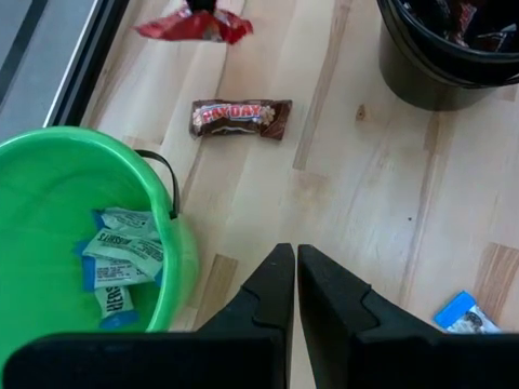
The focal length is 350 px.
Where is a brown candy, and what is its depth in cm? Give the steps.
Position in the image: (221, 117)
Edge pixels: (192, 116), (287, 120)
Apparent size = √((287 - 192)² + (120 - 116)²) = 95 px
Physical size ≈ 8.9 cm
Distance from the camera = focal length × physical size / apparent size = 350 × 8.9 / 95 = 32.8 cm
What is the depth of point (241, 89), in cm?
34.9
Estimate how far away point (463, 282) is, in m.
0.291
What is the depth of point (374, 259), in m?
0.304
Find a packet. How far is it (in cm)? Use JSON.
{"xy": [120, 314], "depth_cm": 30.3}
